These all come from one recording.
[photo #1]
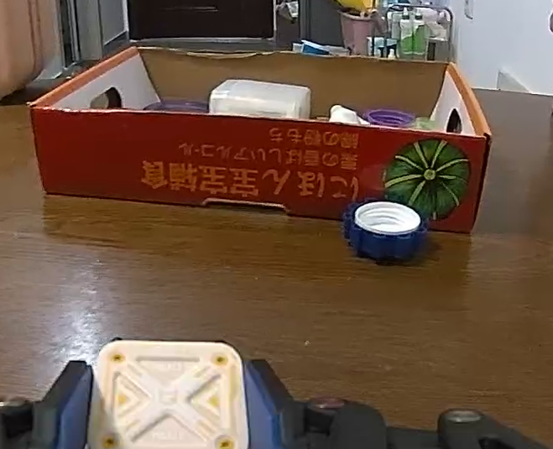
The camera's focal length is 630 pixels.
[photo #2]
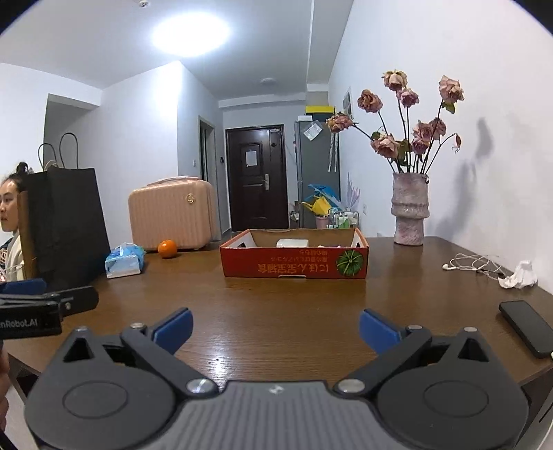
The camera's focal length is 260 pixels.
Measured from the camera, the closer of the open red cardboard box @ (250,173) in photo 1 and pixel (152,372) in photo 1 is pixel (152,372) in photo 1.
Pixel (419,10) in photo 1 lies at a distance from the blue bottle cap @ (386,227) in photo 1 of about 1.906 m.
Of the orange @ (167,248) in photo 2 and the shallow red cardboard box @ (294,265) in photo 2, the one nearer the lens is the shallow red cardboard box.
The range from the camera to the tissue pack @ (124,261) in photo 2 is 0.615 m.
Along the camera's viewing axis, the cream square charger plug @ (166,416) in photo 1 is 0.132 m out.
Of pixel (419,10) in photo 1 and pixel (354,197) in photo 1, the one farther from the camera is pixel (419,10) in photo 1.
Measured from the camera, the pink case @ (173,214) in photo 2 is 0.821 m away.
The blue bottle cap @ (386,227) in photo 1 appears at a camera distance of 0.382 m.
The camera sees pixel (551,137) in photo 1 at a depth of 0.632 m.
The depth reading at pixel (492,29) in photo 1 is 1.715 m.
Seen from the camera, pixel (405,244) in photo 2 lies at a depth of 0.791 m.
